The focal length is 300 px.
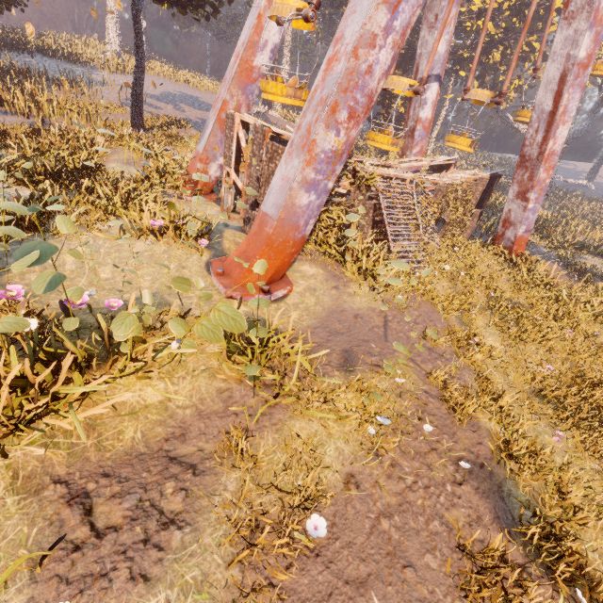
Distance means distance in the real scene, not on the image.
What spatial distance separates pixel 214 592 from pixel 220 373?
335 centimetres

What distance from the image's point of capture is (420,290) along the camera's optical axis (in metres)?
10.6

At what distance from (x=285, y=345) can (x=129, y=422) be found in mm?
3075

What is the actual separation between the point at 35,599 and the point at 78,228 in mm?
9119

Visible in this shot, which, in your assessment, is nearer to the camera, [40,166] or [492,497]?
[492,497]

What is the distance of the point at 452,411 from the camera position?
6664mm

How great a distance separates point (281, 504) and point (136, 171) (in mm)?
15507

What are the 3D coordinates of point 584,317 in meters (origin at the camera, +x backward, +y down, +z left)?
(-12.38, 0.64, -11.63)

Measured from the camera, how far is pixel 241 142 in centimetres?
1195

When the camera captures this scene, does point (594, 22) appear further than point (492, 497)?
Yes

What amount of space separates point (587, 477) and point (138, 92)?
2553 cm

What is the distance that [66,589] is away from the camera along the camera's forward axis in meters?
3.05

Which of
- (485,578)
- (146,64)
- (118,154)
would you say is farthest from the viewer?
(146,64)

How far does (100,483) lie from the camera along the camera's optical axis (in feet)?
13.5

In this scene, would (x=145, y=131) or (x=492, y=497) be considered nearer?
(x=492, y=497)

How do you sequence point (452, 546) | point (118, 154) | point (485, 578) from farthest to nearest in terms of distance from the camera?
1. point (118, 154)
2. point (452, 546)
3. point (485, 578)

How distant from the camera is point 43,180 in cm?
1115

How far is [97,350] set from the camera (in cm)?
535

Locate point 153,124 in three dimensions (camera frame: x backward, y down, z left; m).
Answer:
(-21.84, -12.80, 10.75)

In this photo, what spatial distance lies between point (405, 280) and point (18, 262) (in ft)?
33.4

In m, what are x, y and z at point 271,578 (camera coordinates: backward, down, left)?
(-3.59, 3.29, 0.35)

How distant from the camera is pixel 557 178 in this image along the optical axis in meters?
66.1

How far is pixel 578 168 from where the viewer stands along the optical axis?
76250 mm
